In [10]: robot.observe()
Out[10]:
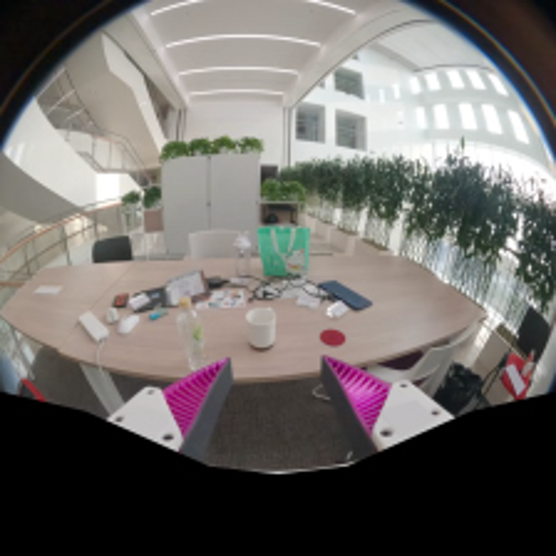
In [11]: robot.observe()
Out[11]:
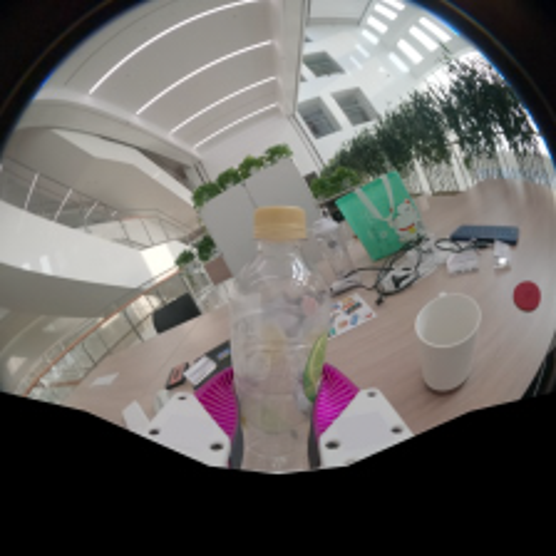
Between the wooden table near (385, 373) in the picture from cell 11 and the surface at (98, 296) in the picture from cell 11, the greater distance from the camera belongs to the surface at (98, 296) in the picture from cell 11.
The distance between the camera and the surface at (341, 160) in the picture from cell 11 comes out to 4.744 meters.
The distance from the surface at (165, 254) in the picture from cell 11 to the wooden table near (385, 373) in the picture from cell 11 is 5.515 meters.
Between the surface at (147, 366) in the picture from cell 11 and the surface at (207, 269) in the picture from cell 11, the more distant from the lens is the surface at (207, 269) in the picture from cell 11.
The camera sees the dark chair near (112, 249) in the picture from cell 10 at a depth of 1.567 meters.
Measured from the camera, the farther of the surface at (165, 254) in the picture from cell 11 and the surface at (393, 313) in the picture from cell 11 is the surface at (165, 254) in the picture from cell 11.
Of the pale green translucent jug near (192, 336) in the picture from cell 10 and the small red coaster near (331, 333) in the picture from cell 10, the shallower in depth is the pale green translucent jug.
